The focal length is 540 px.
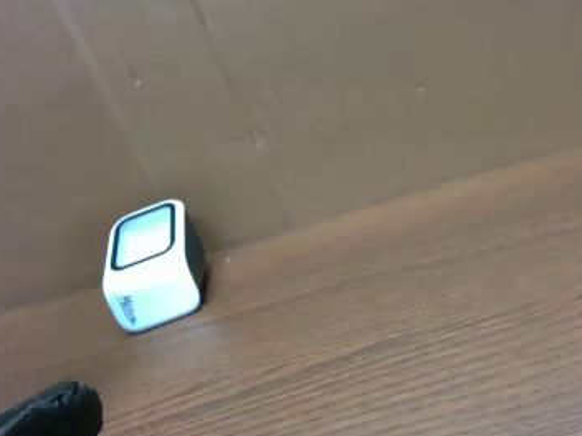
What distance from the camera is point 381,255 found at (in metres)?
0.522

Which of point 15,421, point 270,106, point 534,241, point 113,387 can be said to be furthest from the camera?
point 270,106

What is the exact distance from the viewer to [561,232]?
17.12 inches

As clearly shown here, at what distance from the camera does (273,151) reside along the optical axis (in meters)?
0.633

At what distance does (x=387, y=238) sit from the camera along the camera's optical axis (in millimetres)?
549

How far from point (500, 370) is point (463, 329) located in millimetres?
51

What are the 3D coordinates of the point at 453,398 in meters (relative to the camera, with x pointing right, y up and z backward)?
(0.103, -0.114, -0.327)

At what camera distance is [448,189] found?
596mm

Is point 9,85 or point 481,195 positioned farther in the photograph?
point 9,85

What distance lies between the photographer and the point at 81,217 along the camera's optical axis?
0.718 metres

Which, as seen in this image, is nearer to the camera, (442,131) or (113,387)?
(113,387)

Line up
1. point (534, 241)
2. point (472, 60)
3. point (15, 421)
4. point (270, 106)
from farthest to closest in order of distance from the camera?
point (270, 106) → point (472, 60) → point (534, 241) → point (15, 421)

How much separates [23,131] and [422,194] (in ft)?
1.567

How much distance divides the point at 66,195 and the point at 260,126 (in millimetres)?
270

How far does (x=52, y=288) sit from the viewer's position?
2.558 feet

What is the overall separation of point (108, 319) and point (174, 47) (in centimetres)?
31.3

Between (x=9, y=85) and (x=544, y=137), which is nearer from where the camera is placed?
(x=544, y=137)

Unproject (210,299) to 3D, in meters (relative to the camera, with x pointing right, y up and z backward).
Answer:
(-0.082, -0.086, -0.582)

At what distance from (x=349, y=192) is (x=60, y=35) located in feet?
1.188

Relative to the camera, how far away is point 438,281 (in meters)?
0.443

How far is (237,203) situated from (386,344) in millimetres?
322

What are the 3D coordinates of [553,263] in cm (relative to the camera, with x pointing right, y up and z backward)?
(20.8, -3.6, -40.3)

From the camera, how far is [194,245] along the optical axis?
61.4 centimetres
